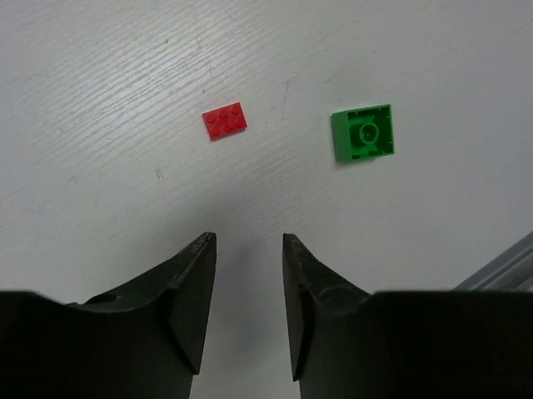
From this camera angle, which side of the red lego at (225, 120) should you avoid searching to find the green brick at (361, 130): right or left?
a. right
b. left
b. left
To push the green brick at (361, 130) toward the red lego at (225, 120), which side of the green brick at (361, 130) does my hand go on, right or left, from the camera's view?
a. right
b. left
a. right
